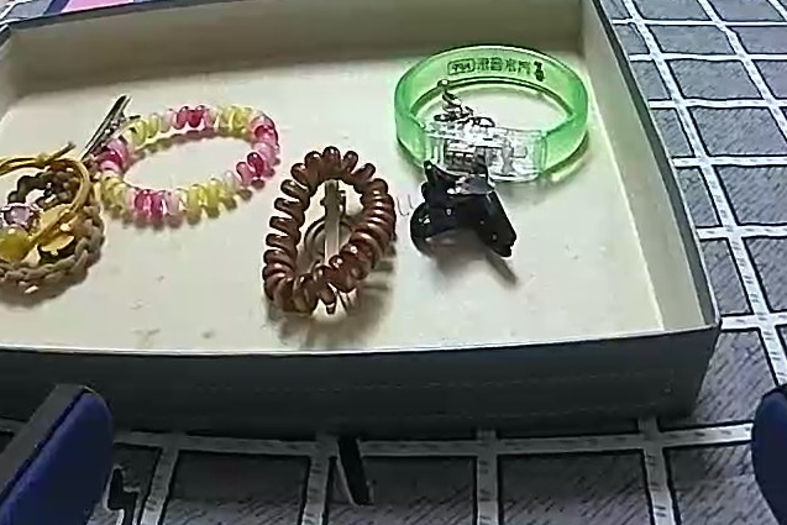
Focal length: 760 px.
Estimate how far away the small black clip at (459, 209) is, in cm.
23.9
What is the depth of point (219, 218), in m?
0.263
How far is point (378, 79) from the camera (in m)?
0.329
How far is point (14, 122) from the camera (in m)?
0.333
